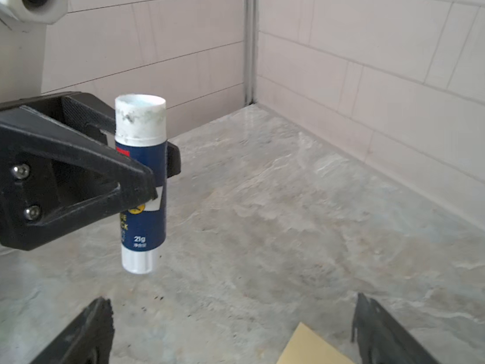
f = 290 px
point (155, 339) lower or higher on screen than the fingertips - lower
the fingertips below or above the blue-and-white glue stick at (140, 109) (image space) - below
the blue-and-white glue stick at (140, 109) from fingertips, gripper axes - 4 cm to the left, 4 cm up and 7 cm forward
